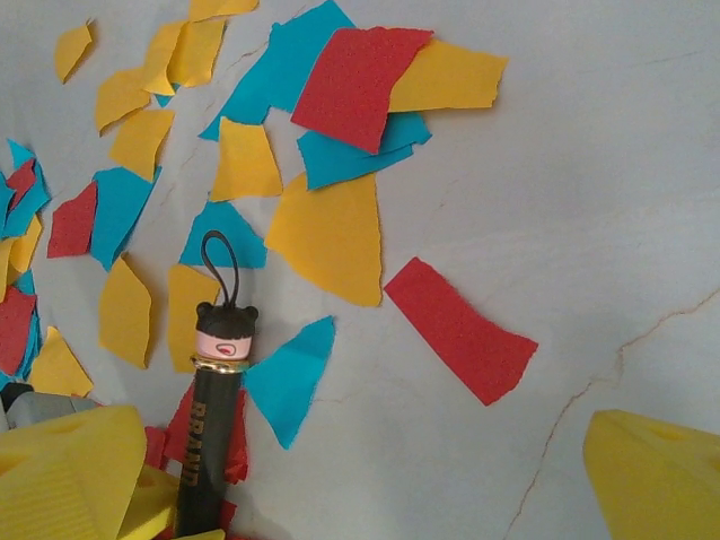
- distance camera to the tabletop at (586, 202): 7 in.
- range to the paper scraps at (349, 72): 9 in.
- depth to the table at (608, 168): 7 in.
- camera range to the surface at (407, 186): 8 in.
- greater camera distance (the surface at (599, 391), the surface at (111, 452)): The surface at (599, 391).
- less depth (the surface at (277, 432) vs the surface at (18, 495)): The surface at (18, 495).
- camera range to the surface at (290, 69): 10 in.
